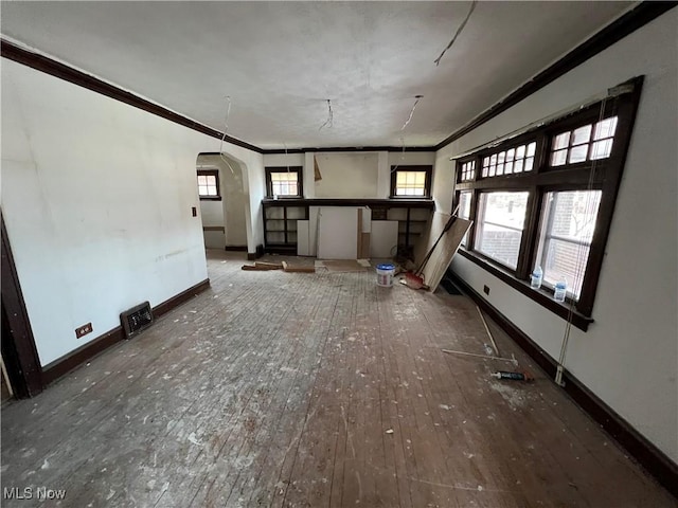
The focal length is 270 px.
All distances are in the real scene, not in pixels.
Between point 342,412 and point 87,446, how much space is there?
5.09ft

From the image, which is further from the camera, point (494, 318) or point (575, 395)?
point (494, 318)

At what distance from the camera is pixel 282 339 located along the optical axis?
2816 millimetres

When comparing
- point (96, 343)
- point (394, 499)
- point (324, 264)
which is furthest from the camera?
point (324, 264)

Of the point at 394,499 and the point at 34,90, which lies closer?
the point at 394,499

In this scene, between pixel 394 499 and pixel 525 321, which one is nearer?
pixel 394 499

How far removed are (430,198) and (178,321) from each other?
5.56 metres

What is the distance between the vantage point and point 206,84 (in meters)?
2.52

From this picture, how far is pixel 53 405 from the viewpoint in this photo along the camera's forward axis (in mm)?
1923

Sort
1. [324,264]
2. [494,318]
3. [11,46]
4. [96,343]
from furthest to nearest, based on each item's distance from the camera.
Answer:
1. [324,264]
2. [494,318]
3. [96,343]
4. [11,46]

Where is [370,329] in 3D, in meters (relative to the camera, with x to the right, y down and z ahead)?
(0.35, 0.84, 3.01)

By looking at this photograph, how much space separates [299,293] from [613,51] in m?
3.85

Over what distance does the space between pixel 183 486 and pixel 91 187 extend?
251cm

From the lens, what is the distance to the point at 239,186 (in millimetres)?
6879

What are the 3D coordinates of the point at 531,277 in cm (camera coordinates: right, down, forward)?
(185, 23, 260)

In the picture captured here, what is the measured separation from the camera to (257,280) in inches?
186

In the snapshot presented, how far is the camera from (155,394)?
203 centimetres

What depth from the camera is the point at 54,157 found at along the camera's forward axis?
2.13 meters

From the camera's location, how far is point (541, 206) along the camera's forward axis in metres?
2.54

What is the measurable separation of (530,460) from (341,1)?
2716mm

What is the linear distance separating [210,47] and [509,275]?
3372 mm

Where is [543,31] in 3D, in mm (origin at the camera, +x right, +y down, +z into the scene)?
(1307, -1422, 1722)

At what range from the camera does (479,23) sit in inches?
63.9
